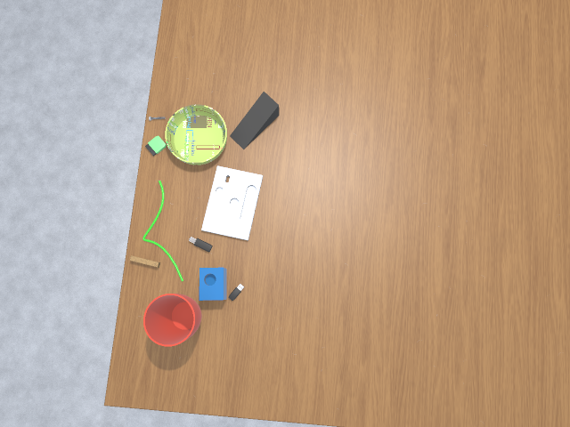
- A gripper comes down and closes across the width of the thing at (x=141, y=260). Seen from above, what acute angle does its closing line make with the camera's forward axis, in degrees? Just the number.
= 14
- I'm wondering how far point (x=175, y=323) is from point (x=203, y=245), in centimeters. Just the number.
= 18.0
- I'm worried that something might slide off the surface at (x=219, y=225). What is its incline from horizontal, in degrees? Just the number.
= 0
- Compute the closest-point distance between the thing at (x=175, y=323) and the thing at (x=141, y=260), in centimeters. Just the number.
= 8.5
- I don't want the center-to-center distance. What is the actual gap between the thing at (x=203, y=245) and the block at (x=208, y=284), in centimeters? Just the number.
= 3.8
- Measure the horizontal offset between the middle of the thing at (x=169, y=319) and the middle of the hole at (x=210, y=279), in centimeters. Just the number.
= 9.8
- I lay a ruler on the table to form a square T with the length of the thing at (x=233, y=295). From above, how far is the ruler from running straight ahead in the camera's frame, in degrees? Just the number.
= 50
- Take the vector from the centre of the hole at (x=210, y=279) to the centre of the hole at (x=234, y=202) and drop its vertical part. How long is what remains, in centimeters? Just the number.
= 18.2
